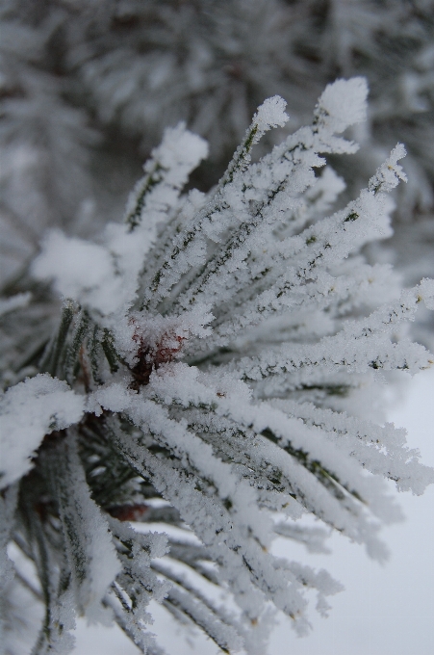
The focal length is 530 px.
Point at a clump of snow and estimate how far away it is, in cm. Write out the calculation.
Position in the image: (343, 104)
Edge pixels: (324, 123), (365, 79)
Span in the image = sqrt((365 - 324)^2 + (123 - 79)^2) = 60 px
Physical span: about 1.1 cm
Distance from the camera = focal length * physical span / span in the image = 530 * 1.1 / 60 = 9.7 cm
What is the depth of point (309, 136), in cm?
10.0
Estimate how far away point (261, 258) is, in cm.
12.5
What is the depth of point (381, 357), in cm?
10.9
